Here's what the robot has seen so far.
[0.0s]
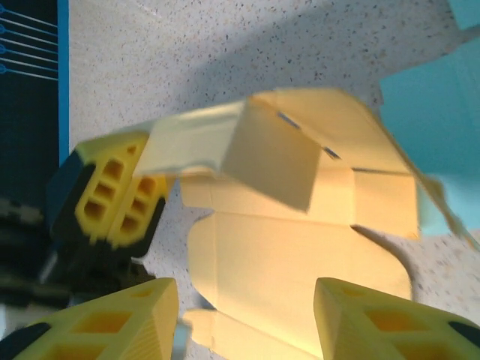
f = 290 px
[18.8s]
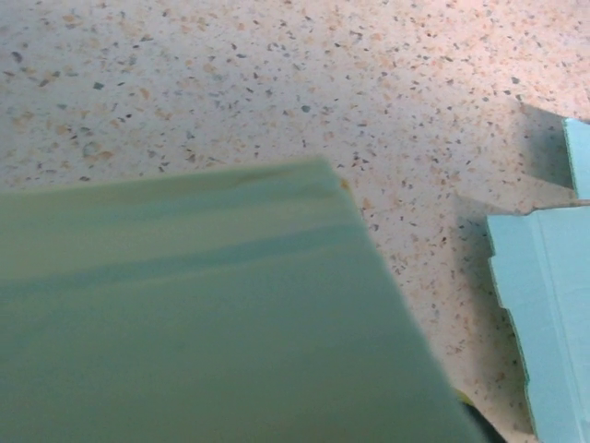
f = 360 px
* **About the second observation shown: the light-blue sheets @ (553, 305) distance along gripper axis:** 5.5 centimetres
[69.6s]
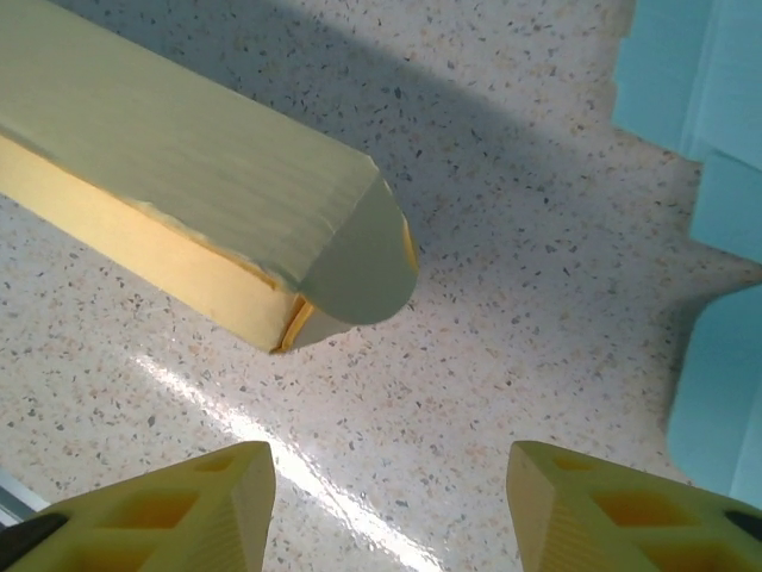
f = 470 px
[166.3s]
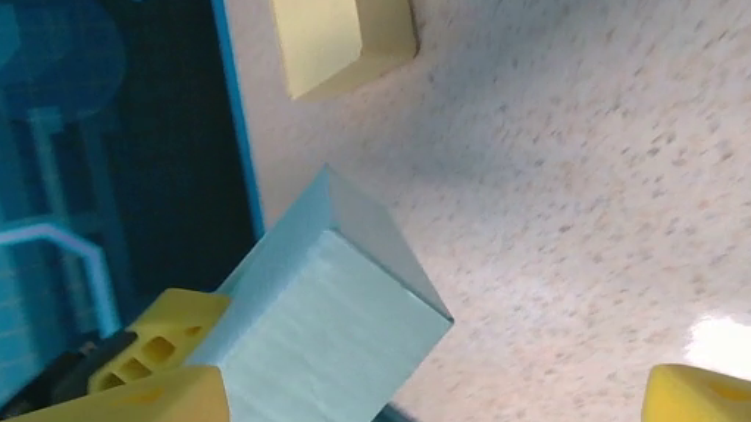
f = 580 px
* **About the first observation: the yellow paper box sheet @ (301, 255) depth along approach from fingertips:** 11.3 centimetres
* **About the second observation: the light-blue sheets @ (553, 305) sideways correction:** Right by 10.9 centimetres
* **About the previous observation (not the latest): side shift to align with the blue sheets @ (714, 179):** Right by 12.8 centimetres
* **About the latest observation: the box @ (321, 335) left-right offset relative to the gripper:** Left by 2.7 centimetres
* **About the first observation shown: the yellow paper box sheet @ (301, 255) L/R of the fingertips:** Right
